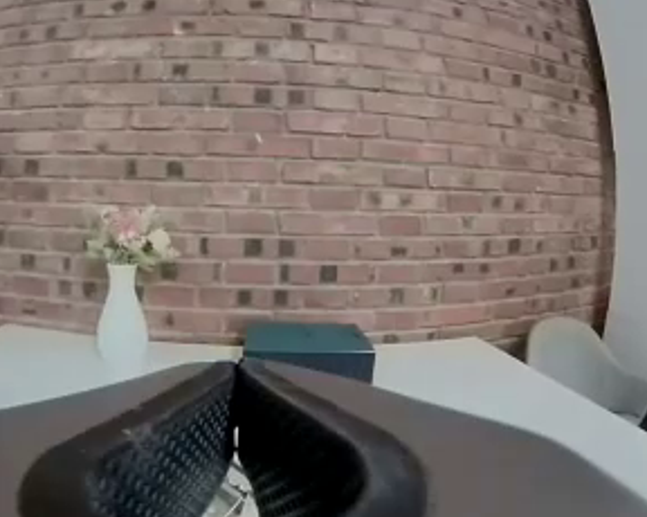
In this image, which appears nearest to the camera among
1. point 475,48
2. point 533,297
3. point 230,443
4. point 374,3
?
point 230,443

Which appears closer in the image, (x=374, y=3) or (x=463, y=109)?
(x=374, y=3)

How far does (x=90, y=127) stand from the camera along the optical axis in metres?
0.636

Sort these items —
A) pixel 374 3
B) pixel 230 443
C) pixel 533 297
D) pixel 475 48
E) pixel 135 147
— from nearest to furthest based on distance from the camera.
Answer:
pixel 230 443 → pixel 135 147 → pixel 374 3 → pixel 475 48 → pixel 533 297

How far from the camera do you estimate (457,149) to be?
899mm

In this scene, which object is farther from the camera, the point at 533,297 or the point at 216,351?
the point at 533,297

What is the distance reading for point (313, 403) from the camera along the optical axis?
0.290 ft

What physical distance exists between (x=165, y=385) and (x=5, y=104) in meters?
0.976

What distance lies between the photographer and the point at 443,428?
82mm

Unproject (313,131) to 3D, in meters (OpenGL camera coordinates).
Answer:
(-0.016, 0.304, -0.785)

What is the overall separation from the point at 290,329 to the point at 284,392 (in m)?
0.680

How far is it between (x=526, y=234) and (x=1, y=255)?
147.3 centimetres

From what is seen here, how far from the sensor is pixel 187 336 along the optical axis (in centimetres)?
78.5

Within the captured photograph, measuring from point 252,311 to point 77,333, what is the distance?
0.451m

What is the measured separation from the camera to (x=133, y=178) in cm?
68.7

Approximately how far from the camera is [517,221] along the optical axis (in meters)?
0.989

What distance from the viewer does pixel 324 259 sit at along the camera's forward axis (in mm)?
843

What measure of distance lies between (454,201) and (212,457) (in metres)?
0.932

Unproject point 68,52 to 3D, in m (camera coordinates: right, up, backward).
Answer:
(-0.621, 0.504, -0.581)

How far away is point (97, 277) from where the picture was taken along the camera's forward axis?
27.68 inches

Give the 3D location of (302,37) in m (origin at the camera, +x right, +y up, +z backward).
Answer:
(-0.030, 0.549, -0.739)

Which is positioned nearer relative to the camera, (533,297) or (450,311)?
(450,311)

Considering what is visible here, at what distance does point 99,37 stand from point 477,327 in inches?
51.16
